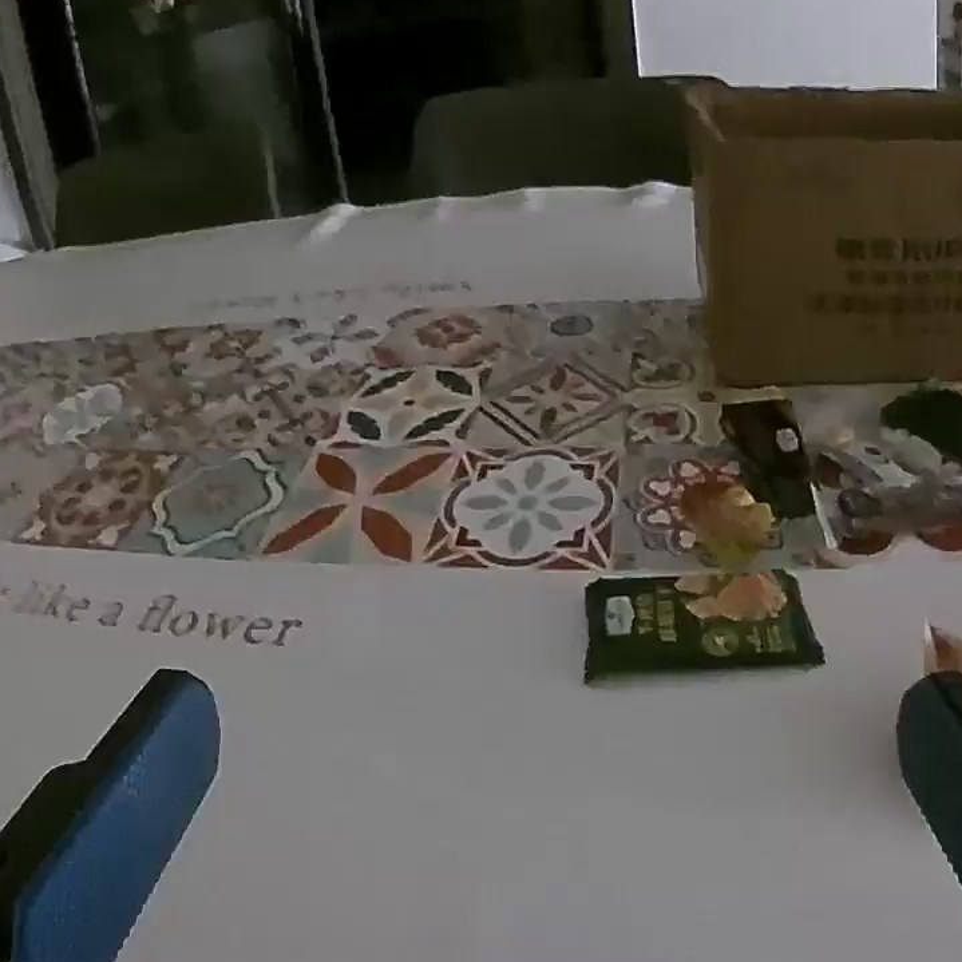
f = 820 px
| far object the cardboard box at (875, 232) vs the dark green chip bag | The cardboard box. |
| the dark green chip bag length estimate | 8.9 cm. |
